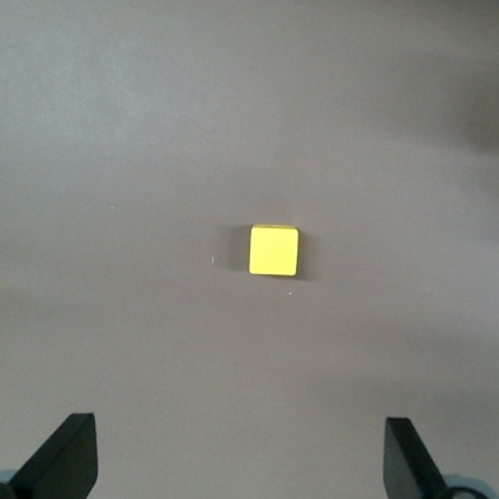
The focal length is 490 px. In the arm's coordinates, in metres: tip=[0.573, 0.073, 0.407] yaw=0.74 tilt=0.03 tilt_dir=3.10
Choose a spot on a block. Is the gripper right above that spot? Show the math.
Block: pixel (276, 252)
Spot straight below the gripper: (272, 275)
Gap right in the image ≈ 0.004 m
Gap up in the image ≈ 0.026 m
Image right, in the arm's axes = (cos(yaw), sin(yaw)) = (cos(0.74), sin(0.74)) = (0.738, 0.674)
Image up, in the arm's axes = (-sin(yaw), cos(yaw)) = (-0.674, 0.738)
Move = gap right × image right + gap up × image up = 0.004 × (0.738, 0.674) + 0.026 × (-0.674, 0.738) = (-0.015, 0.022) m
Target = tip + move = (0.573, 0.073) + (-0.015, 0.022) = (0.558, 0.095) m
Length of the move = √((-0.015)² + 0.022²) = 0.027 m
Lined up (within 0.02 m)? 0.027 ≥ 0.02, so no
